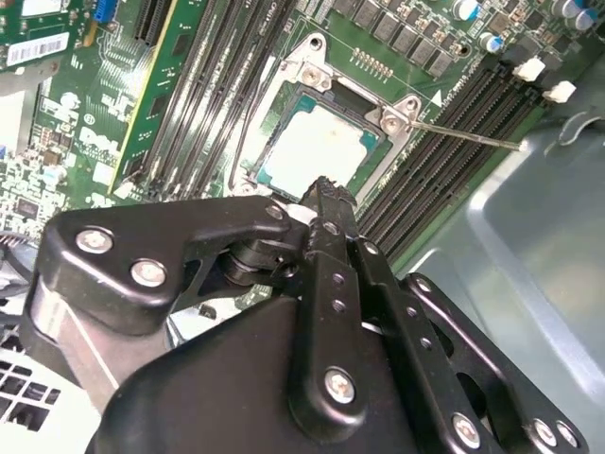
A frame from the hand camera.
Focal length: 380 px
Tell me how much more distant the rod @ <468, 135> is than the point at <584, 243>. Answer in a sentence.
I'd say 4.5 centimeters.
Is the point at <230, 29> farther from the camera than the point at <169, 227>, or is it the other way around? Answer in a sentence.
My answer is the point at <230, 29>.
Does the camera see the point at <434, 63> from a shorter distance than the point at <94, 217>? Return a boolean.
False
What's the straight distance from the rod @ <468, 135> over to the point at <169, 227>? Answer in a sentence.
My estimate is 16.8 centimeters.
